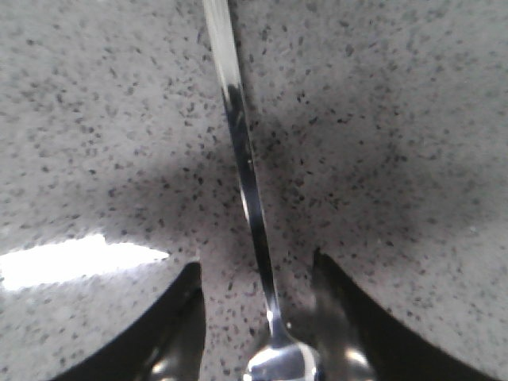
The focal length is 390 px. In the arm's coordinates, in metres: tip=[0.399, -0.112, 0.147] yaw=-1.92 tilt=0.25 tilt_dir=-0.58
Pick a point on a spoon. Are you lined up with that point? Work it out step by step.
Spoon: pixel (246, 182)
Where the gripper would land: (255, 253)
Error right in the image ≈ -0.003 m
Error up in the image ≈ 0.028 m
Image right, in the arm's axes = (cos(yaw), sin(yaw)) = (cos(-1.92), sin(-1.92)) = (-0.342, -0.940)
Image up, in the arm's axes = (-sin(yaw), cos(yaw)) = (0.940, -0.342)
Move = error right × image right + error up × image up = -0.003 × (-0.342, -0.940) + 0.028 × (0.940, -0.342) = (0.027, -0.007) m
Goal = tip + move = (0.399, -0.112) + (0.027, -0.007) = (0.426, -0.119) m
Length of the move = √(0.027² + (-0.007)²) = 0.028 m
Lined up (within 0.02 m)? 0.028 ≥ 0.02, so no
